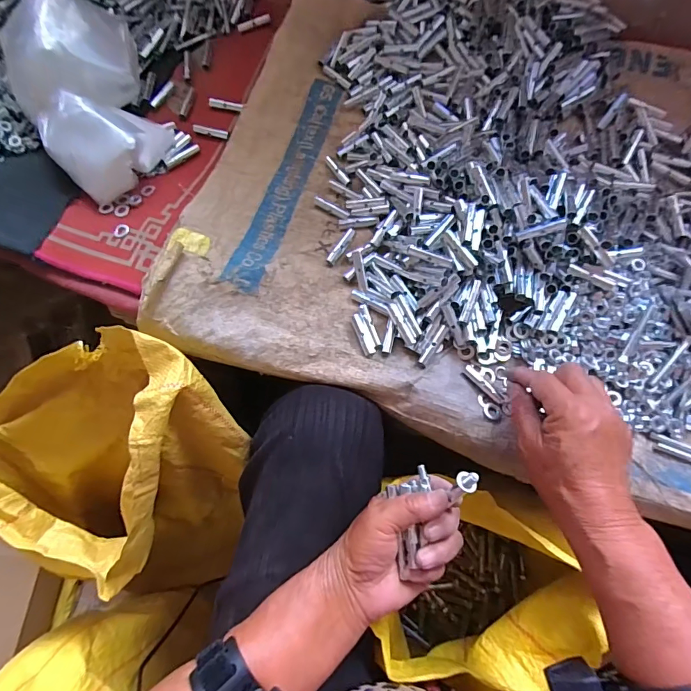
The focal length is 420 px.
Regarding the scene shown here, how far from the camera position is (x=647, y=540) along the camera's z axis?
28.4 centimetres

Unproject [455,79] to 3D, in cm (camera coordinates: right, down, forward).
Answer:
(12.8, -30.9, 48.8)

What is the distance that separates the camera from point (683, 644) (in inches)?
9.63

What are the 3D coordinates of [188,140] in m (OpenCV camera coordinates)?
(-0.182, -0.236, 0.477)

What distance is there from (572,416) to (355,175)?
1.058 ft

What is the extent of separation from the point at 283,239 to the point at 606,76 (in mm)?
415

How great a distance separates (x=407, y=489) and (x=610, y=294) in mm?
257

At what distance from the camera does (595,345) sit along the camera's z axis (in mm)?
388

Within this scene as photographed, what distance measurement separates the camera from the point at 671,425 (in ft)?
1.234

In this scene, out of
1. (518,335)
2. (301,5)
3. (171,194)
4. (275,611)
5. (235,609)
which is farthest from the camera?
(301,5)

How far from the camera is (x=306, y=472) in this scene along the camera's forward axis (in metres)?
0.347

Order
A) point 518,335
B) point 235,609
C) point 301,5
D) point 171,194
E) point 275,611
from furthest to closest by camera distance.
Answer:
point 301,5 > point 171,194 > point 518,335 > point 235,609 > point 275,611

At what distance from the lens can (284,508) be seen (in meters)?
0.346

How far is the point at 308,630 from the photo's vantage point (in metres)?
0.308

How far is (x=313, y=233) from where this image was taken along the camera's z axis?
0.449 metres

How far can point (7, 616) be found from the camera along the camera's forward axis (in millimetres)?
808

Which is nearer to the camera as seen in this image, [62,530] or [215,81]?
[62,530]

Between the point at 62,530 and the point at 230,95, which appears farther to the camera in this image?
the point at 230,95

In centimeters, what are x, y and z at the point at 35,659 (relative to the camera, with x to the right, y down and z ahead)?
(-31.6, 32.0, 42.3)

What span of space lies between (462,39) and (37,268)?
21.17 inches

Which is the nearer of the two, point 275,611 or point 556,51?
point 275,611

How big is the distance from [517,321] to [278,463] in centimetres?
25.3

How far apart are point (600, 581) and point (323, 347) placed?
0.267 meters
